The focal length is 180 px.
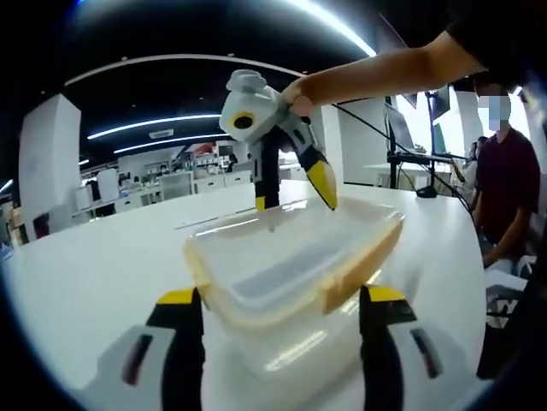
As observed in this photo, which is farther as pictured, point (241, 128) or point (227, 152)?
point (227, 152)

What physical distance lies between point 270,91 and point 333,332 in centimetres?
28.0

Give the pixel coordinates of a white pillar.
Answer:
[51,162]

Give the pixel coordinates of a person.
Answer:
(503, 170)

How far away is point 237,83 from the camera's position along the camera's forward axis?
0.193 meters

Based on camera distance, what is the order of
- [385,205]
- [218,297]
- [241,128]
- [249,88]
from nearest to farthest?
[218,297]
[249,88]
[241,128]
[385,205]

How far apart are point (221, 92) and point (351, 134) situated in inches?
149.99

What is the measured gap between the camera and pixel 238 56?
216.9cm

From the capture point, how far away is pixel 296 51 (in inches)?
86.99

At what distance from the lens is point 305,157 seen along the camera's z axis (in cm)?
20.0

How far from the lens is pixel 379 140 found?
4194mm

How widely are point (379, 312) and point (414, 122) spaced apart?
16.724ft

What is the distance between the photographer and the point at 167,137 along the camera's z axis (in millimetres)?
5044

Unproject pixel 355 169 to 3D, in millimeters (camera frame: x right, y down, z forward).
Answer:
(2335, -1058, 4970)

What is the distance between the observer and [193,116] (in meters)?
4.172

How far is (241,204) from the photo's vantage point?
622mm

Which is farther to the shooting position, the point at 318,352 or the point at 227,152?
the point at 227,152

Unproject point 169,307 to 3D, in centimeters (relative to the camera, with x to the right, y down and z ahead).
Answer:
(-5.6, 5.3, 7.0)

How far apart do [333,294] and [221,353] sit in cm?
10.8
